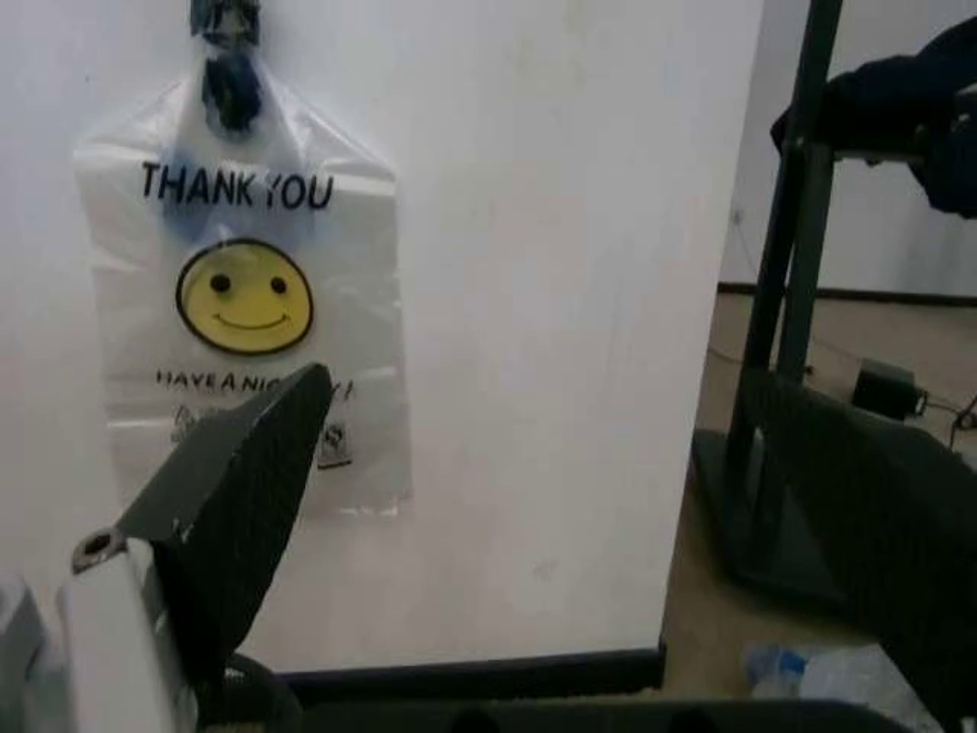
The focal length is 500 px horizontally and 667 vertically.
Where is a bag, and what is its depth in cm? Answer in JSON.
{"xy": [241, 222], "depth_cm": 46.0}
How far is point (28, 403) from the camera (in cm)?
48.8
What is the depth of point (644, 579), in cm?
64.3
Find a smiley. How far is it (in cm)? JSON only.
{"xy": [241, 293], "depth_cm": 47.5}
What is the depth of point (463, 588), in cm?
60.5
